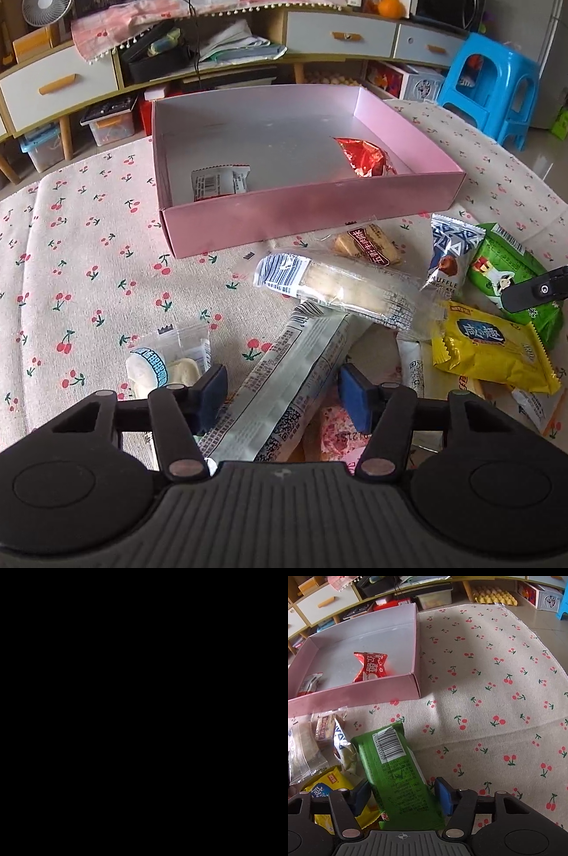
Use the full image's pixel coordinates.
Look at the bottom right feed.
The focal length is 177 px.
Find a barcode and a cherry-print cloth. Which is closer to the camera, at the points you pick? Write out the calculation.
Barcode: at (388, 745), depth ≈ 14.7 cm
Cherry-print cloth: at (498, 694), depth ≈ 18.5 cm
Comparison: 14.7 < 18.5
Answer: barcode
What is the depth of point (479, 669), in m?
0.206
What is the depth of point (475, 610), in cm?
25.7
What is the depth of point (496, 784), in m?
0.149
